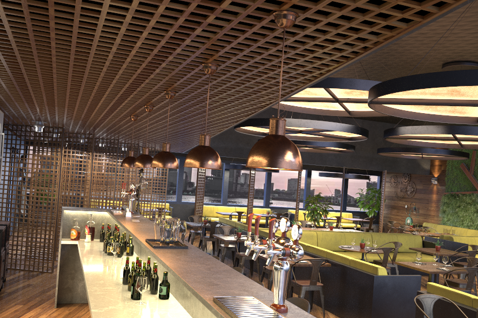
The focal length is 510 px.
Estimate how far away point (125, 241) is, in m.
6.554
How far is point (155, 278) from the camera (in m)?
4.362
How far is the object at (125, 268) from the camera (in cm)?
494.1
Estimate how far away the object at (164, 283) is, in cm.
424.7
